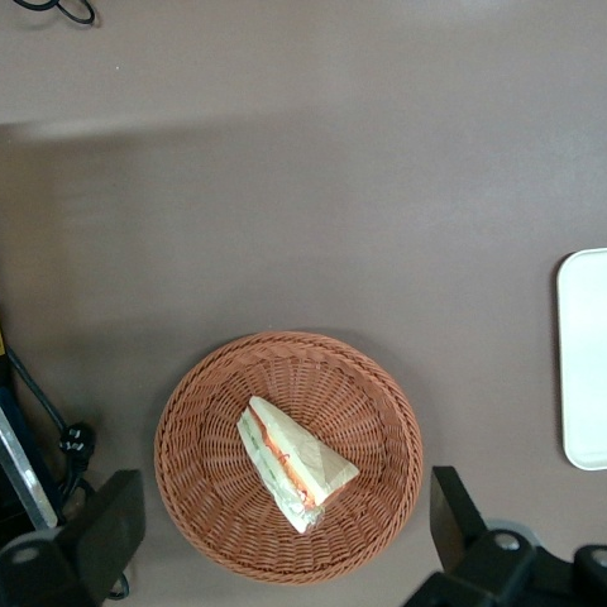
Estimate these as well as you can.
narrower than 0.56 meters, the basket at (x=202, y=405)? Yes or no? yes
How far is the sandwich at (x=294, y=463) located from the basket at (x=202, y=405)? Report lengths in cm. 14.0 centimeters
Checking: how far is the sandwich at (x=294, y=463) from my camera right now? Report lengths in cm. 48.8 centimeters
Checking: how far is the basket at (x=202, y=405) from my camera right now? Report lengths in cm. 56.0 centimeters
